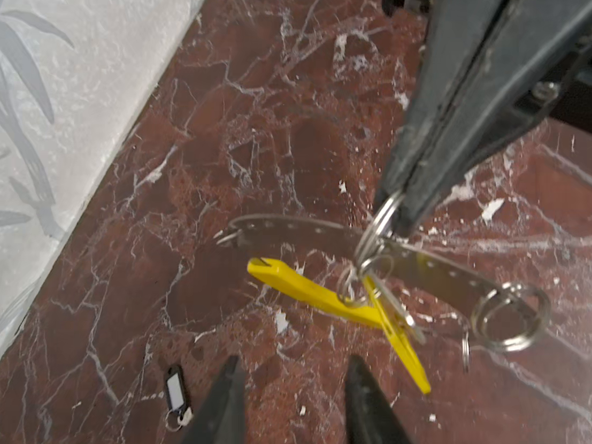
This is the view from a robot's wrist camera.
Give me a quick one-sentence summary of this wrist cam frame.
A dark gripper holds a bunch of metal and yellow items on rings above a reddish-brown marbled surface, with a small black item lying below and a pale patterned surface at the upper left.
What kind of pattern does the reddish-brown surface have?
Marbled, with pale veins
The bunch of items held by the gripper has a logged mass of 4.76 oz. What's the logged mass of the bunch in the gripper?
The bunch's logged mass is 4.76 oz.
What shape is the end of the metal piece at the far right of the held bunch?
A round, open loop
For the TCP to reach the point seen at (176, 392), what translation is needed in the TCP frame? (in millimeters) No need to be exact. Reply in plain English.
122 millimetres left, 278 millimetres down and 181 millimetres forward in the hand's frame.
